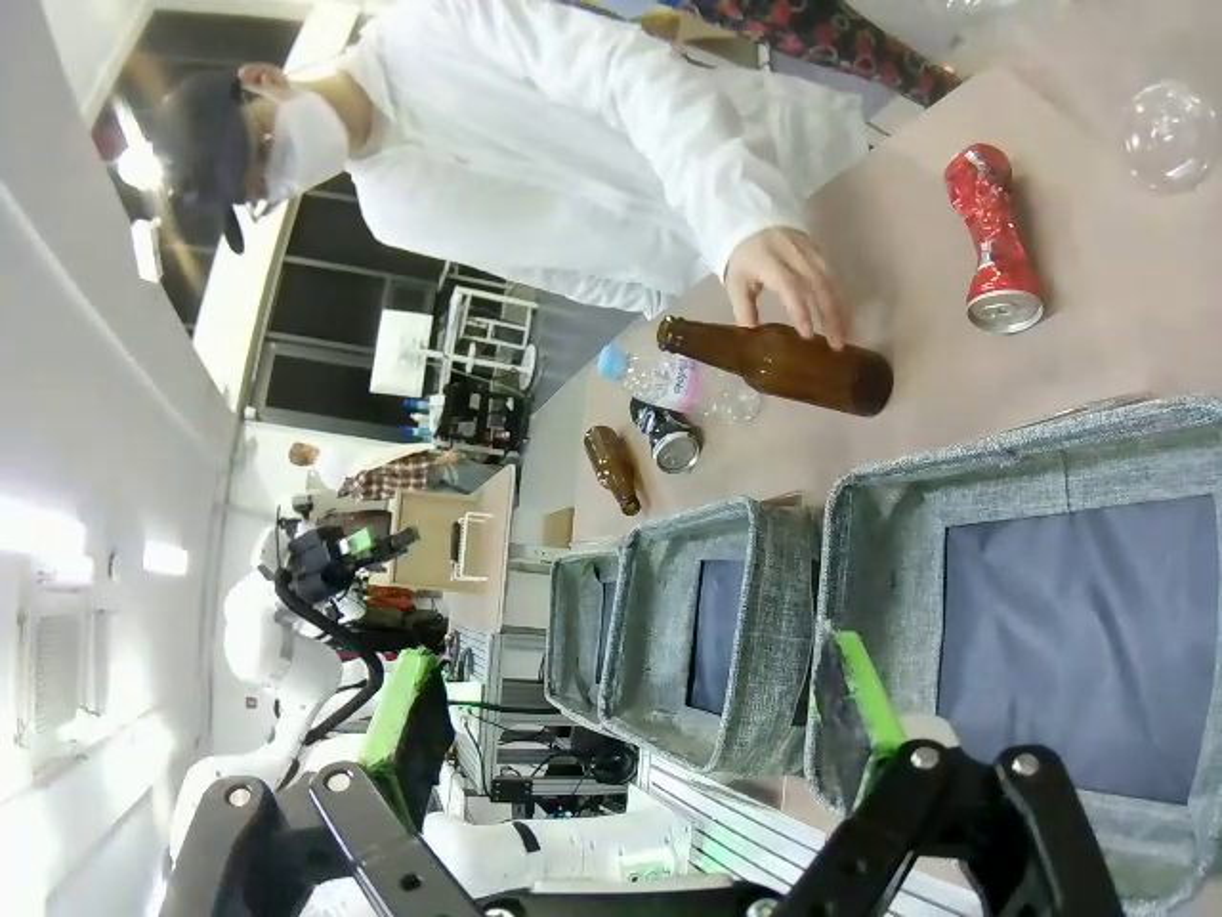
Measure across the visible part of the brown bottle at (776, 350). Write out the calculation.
Physical size ~ 5.1 cm
Opposite edges: (767, 392), (783, 325)
Size in pixels = sqrt((783 - 767)**2 + (392 - 325)**2) = 69 px
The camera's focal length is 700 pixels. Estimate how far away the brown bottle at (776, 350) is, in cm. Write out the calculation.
Distance = focal length * physical size / size in pixels = 700 * 5.1 / 69 = 51.7 cm
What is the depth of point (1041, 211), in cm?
38.2
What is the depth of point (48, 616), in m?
2.117
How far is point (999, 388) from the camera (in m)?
0.417
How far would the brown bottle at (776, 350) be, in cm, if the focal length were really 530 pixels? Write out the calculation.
Distance = focal length * physical size / size in pixels = 530 * 5.1 / 69 = 39.2 cm
